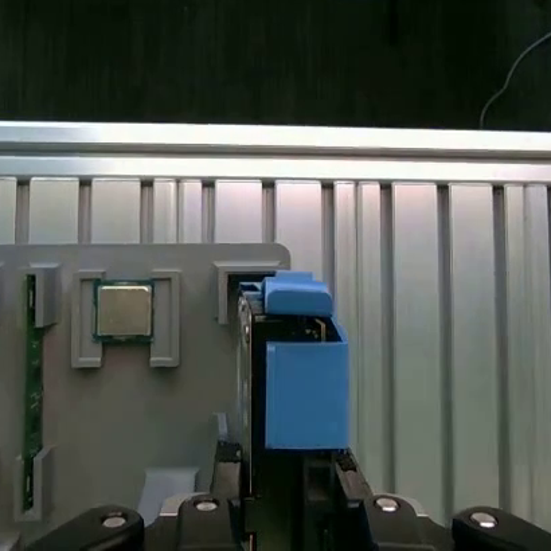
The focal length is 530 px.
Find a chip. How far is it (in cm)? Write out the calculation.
Location: (124, 311)
Edge pixels: (97, 310), (152, 310)
Size in the image = 152 − 97 = 55 px
Physical size ≈ 3.3 cm
Depth = focal length × physical size / size in the image = 530 × 3.3 / 55 = 31.8 cm
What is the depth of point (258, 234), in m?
0.348
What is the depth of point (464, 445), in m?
0.350
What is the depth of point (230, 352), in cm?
33.5
